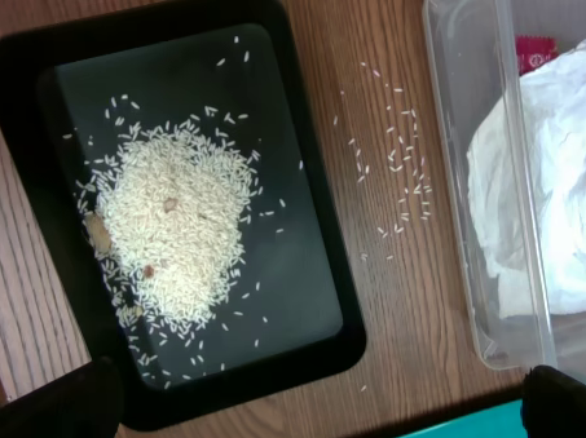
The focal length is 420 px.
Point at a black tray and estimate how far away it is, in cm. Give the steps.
Position in the image: (144, 52)
Edge pixels: (45, 242), (324, 172)
Size in pixels = sqrt((324 - 45)**2 + (242 - 172)**2) = 288 px
Real size ~ 20.8 cm
Distance from the camera = focal length * real size / size in pixels = 420 * 20.8 / 288 = 30.3 cm
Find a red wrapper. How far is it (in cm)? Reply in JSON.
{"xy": [537, 52], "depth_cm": 29.2}
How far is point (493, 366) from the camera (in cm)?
37.0
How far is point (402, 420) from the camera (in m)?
0.370
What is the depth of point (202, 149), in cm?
30.6
